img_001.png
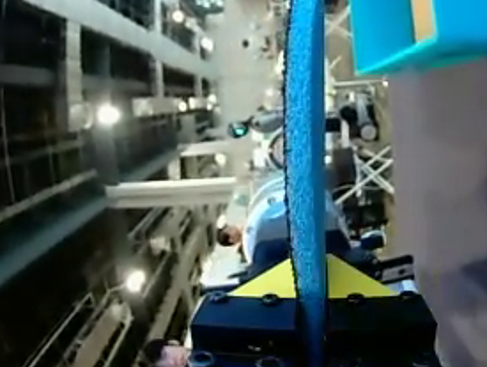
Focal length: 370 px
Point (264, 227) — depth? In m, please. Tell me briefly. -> Seen from the camera, point (264, 227) lies at a depth of 0.31 m.
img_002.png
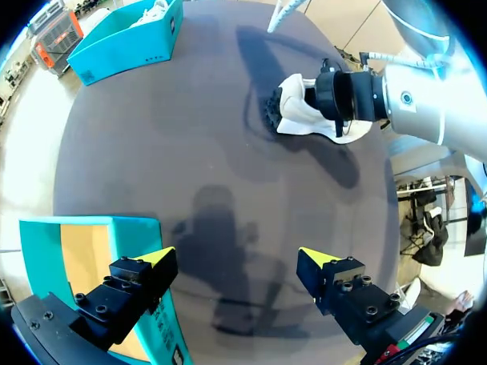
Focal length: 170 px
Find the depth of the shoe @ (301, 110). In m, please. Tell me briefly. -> The shoe @ (301, 110) is at a depth of 0.26 m.
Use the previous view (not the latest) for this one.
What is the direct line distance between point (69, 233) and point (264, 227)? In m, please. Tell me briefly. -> A string stretched from point (69, 233) to point (264, 227) would measure 5.80 m.
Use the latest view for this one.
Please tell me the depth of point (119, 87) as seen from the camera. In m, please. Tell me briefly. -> Point (119, 87) sits 0.30 m from the camera.
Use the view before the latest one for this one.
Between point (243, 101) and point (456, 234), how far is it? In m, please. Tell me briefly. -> In the real scene, point (456, 234) and point (243, 101) are separated by 6.62 m, point to point.
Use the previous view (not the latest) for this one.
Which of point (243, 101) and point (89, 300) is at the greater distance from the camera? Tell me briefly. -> Of the pair point (243, 101) and point (89, 300), the one farther out is point (243, 101).
